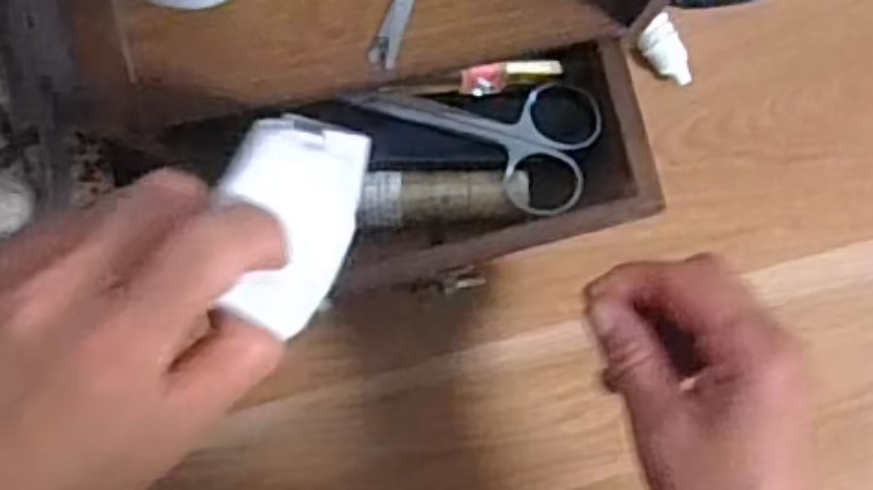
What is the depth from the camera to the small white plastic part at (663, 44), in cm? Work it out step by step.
Edge pixels: (652, 18), (686, 86)
Physical size across the line of sight ≈ 3.7 cm
Size in pixels = √((686 − 652)² + (86 − 18)²) = 76 px
Focal length ≈ 1020 px
Distance = focal length × physical size ÷ size in pixels = 1020 × 3.7 ÷ 76 = 49.7 cm
